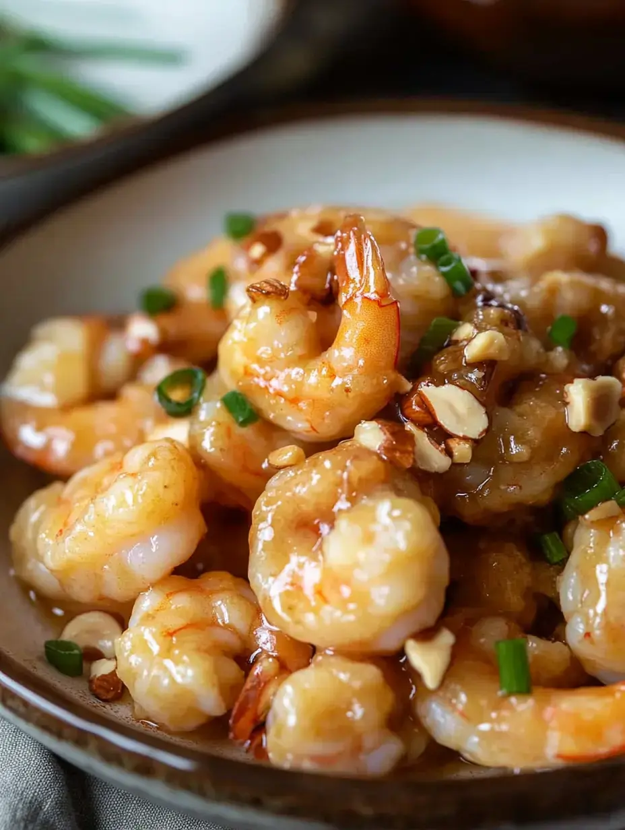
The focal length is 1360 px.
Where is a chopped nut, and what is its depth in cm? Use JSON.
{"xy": [456, 410], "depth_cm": 26.5}
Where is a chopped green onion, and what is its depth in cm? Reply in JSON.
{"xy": [432, 341], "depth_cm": 28.4}
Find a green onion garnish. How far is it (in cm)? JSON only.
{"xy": [513, 666], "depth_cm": 24.9}
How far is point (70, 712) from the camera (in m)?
0.25
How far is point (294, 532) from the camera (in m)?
0.26
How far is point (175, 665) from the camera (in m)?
0.26
